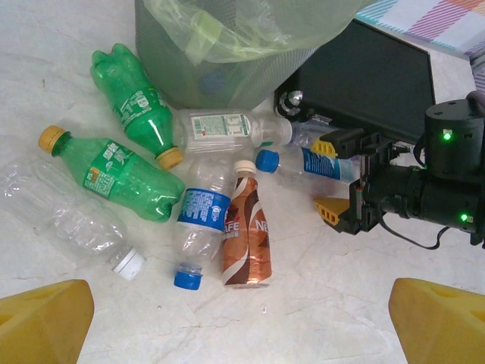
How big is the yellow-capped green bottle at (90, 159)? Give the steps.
Actual size ~ 15.6 cm
Edges: (42, 134), (173, 203)
Size in the image = sqrt((173 - 42)**2 + (203 - 134)**2) = 148 px
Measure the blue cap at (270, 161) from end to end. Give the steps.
Actual size ~ 3.2 cm
Edges: (256, 158), (278, 163)
Size in the image = sqrt((278 - 256)**2 + (163 - 158)**2) = 23 px
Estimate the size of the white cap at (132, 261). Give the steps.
Actual size ~ 2.8 cm
Edges: (121, 275), (140, 254)
Size in the image = sqrt((140 - 121)**2 + (275 - 254)**2) = 28 px
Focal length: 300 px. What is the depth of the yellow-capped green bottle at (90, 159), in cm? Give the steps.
Distance from the camera = focal length * actual size / size in the image = 300 * 15.6 / 148 = 31.6 cm
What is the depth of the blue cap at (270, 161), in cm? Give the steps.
Distance from the camera = focal length * actual size / size in the image = 300 * 3.2 / 23 = 41.7 cm
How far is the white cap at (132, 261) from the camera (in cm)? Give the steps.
Distance from the camera = focal length * actual size / size in the image = 300 * 2.8 / 28 = 30.0 cm
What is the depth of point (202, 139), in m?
0.363
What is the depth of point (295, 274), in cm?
42.2
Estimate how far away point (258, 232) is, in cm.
35.5
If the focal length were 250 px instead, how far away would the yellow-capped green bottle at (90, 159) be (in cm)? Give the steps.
Distance from the camera = focal length * actual size / size in the image = 250 * 15.6 / 148 = 26.4 cm
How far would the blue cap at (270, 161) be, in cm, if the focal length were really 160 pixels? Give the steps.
Distance from the camera = focal length * actual size / size in the image = 160 * 3.2 / 23 = 22.3 cm
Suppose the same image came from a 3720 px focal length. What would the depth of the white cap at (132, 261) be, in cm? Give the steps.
Distance from the camera = focal length * actual size / size in the image = 3720 * 2.8 / 28 = 372.0 cm
